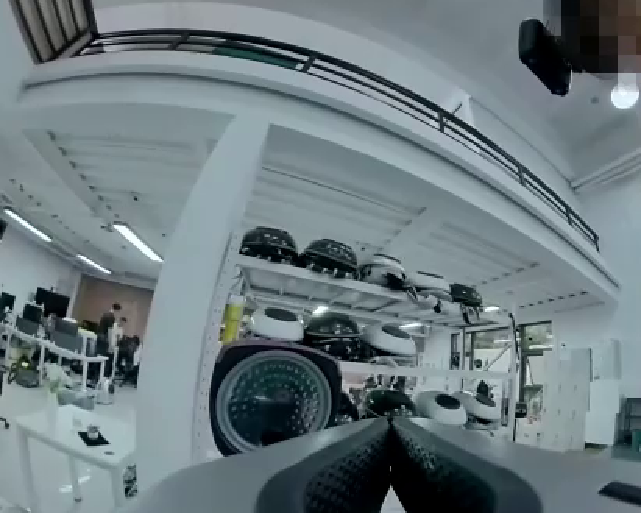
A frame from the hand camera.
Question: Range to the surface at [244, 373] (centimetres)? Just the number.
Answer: 43.4

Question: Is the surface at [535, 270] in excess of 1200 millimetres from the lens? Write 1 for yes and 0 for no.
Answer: 1

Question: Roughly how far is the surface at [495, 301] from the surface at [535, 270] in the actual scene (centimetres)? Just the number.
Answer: 150.3

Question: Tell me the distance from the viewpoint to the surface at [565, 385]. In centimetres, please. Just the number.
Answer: 221.9

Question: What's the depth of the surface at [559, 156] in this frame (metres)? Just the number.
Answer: 2.915

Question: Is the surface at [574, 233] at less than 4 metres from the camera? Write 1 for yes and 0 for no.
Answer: 1

